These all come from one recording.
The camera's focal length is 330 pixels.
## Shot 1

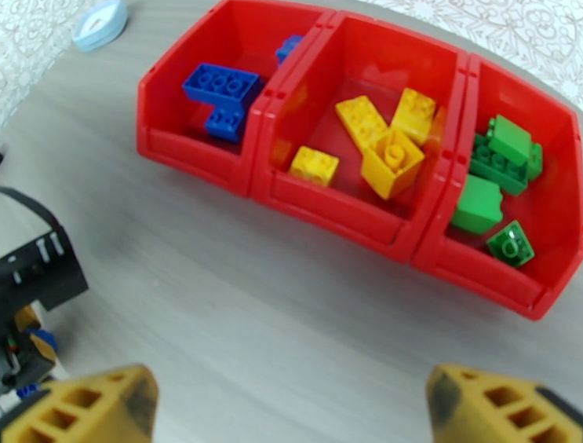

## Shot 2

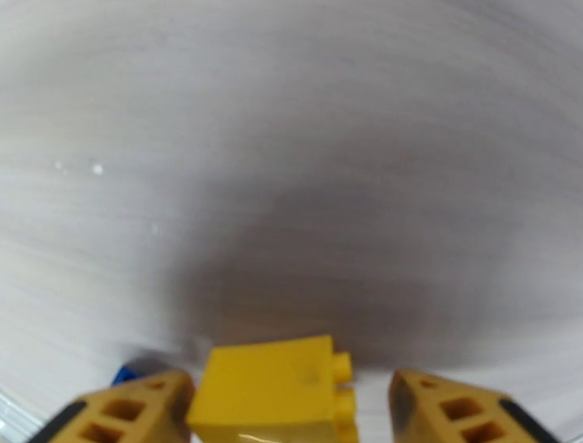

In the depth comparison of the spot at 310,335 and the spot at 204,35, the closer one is the spot at 204,35.
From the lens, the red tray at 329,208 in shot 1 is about 21.7 cm away.
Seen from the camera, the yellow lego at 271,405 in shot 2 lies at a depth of 7.0 cm.
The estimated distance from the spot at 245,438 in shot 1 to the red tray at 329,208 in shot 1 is 17.9 cm.
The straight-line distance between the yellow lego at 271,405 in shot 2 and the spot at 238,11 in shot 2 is 9.4 cm.
